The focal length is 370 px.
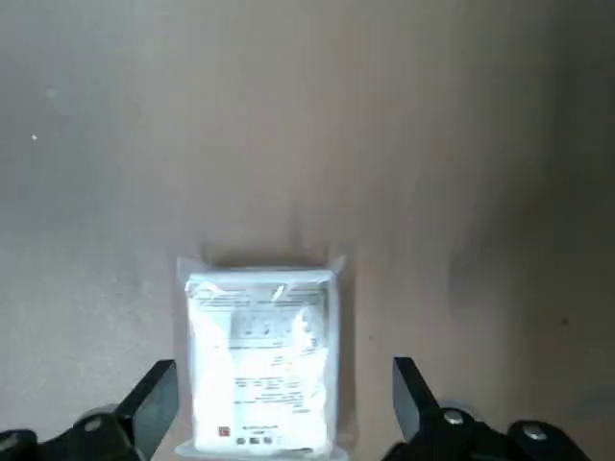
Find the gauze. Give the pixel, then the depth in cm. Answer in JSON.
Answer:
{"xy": [261, 360], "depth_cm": 19.2}

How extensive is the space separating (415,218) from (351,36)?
0.098 metres

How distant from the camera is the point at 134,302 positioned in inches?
8.06

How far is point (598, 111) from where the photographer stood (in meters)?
0.185

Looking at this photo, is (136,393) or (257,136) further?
(257,136)

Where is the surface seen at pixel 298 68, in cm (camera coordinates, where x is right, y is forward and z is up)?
(-0.5, 18.8, 8.3)

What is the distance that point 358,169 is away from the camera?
193 millimetres

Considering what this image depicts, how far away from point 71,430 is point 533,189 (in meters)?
0.214

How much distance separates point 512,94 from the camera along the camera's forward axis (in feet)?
0.610

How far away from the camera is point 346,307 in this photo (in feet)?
0.660

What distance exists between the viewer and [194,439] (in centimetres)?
19.7

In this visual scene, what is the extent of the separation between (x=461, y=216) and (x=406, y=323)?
0.209 ft

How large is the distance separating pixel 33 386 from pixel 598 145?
0.333m

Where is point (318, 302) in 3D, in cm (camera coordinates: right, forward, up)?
(0.5, 19.4, -3.6)

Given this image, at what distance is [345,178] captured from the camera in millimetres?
193

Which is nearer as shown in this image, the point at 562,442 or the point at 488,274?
the point at 562,442

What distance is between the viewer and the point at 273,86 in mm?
190

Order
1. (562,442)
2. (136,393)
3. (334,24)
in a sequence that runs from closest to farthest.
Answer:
1. (562,442)
2. (136,393)
3. (334,24)
